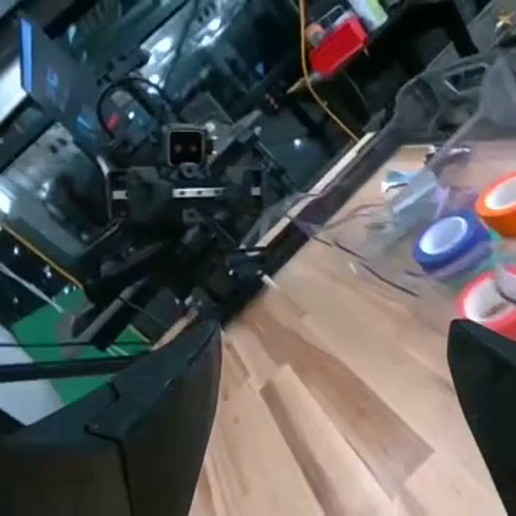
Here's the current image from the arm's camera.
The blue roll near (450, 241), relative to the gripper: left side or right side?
right
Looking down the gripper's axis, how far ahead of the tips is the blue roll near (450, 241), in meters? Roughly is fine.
0.27 m
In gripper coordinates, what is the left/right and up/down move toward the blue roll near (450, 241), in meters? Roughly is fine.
0.12 m right, 0.07 m down
